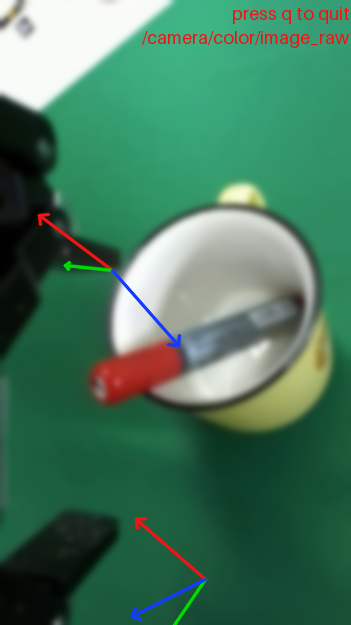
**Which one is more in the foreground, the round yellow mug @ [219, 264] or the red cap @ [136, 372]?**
red cap

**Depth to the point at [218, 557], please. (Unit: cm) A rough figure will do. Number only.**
23

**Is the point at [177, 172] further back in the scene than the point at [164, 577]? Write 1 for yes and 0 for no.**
1

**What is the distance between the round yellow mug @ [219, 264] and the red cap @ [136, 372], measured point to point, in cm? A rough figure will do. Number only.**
8

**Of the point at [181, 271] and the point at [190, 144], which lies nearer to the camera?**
point at [181, 271]

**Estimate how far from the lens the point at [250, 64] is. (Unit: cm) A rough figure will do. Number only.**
37

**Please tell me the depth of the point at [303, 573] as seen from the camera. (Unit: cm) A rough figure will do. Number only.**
22

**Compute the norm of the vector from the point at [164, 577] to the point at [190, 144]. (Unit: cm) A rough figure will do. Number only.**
30

